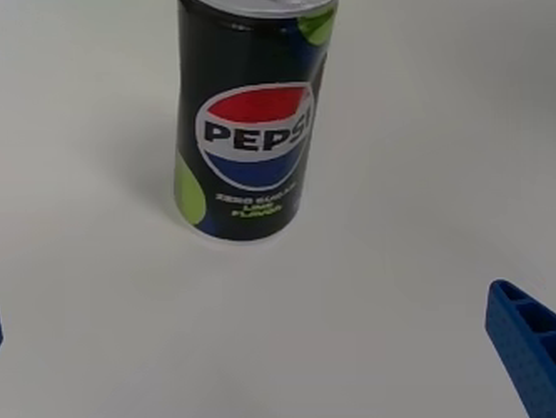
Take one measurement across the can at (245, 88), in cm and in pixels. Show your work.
Physical size ~ 4.7 cm
Endpoints: (180, 88), (319, 90)
Size in pixels = sqrt((319 - 180)**2 + (90 - 88)**2) = 139 px
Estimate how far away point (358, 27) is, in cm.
38.3
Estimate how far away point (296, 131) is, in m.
0.224
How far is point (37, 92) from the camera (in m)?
0.317
